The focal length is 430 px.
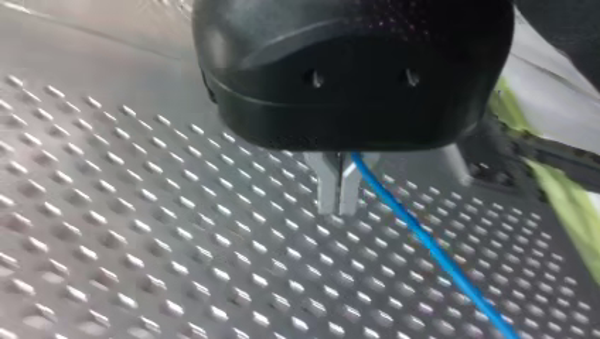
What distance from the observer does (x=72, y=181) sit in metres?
0.216

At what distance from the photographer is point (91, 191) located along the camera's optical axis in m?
0.217

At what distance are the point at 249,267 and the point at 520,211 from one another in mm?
245

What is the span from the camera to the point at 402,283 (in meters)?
0.256

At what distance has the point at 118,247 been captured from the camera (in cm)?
20.3

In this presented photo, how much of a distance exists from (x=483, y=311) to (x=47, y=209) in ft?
0.810

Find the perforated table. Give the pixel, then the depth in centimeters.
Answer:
(106, 233), 20.6 centimeters

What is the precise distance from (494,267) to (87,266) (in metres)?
0.252

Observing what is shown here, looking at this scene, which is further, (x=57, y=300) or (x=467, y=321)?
(x=467, y=321)

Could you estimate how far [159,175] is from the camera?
0.783 ft

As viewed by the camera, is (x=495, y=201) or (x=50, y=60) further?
(x=495, y=201)

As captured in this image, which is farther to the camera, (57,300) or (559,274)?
(559,274)

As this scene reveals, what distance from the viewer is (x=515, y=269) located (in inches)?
11.98

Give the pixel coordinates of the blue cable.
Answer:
[433, 250]

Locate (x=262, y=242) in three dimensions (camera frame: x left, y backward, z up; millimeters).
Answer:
(23, -236, -33)

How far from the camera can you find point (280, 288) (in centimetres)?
22.2

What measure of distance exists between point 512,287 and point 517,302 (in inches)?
0.46

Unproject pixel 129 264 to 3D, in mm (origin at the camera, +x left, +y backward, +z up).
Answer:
(81, -200, -38)

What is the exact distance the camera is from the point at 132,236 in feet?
0.687
